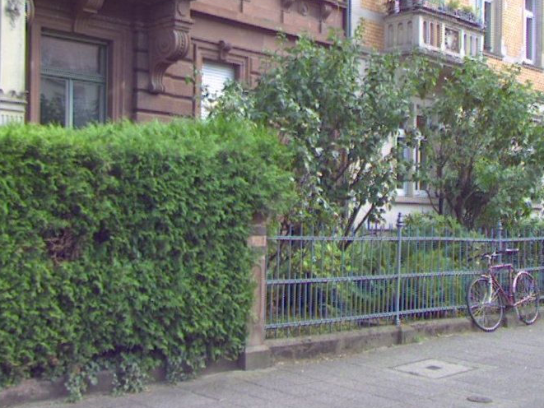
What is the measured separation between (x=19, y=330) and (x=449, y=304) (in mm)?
5893

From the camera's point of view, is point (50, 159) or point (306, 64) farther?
point (306, 64)

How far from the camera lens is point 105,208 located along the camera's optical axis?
6.21 meters

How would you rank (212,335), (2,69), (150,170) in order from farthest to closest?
(2,69) → (212,335) → (150,170)

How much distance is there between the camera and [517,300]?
36.3 ft

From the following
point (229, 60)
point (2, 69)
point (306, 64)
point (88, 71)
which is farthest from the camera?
point (229, 60)

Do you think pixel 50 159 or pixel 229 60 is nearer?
pixel 50 159

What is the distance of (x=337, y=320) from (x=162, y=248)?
3191 mm

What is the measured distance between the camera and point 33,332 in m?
5.89

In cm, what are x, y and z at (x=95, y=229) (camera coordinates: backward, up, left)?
(-625, -19, 138)

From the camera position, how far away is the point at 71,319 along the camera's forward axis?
20.0 ft

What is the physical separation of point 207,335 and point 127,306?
0.96m

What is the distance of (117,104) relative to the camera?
45.1ft

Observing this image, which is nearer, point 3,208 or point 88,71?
point 3,208

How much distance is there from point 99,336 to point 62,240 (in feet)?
2.60

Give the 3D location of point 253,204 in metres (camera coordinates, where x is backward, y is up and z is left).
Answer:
(-7.28, -0.01, 0.17)

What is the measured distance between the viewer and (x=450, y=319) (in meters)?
9.94

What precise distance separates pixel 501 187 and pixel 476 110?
1189mm

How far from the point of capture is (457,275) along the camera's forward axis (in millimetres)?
10536

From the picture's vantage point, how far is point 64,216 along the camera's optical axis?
6.24 meters

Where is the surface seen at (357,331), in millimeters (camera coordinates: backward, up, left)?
(-8639, -1290, -882)

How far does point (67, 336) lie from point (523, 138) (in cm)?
833

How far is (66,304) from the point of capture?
6103 mm
